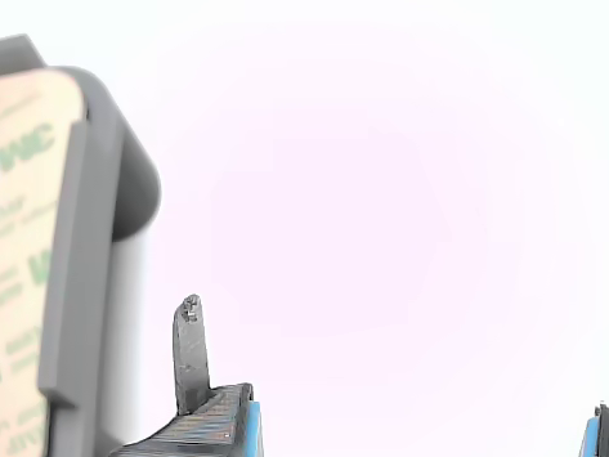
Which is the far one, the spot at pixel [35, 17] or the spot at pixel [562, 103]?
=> spot at pixel [35, 17]
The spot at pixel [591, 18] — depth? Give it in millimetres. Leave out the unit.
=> 336
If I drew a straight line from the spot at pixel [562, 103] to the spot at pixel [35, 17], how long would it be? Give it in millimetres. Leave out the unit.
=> 242
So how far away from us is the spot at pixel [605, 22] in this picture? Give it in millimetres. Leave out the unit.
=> 334
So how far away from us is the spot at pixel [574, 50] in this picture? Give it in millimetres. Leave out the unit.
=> 330
